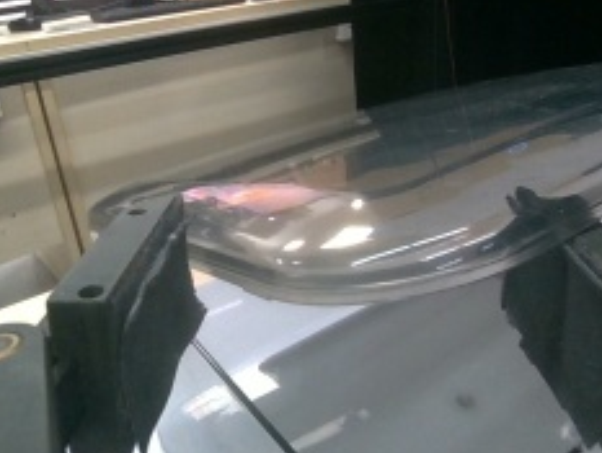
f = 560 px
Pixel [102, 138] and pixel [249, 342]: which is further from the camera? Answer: Pixel [102, 138]
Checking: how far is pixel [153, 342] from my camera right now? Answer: 8 centimeters
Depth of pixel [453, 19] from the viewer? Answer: 136 centimeters
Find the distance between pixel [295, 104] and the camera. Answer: 170 centimeters
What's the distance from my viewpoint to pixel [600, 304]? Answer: 8 centimeters
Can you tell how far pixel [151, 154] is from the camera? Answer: 149 centimeters
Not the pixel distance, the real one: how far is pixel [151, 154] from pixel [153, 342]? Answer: 147 centimeters
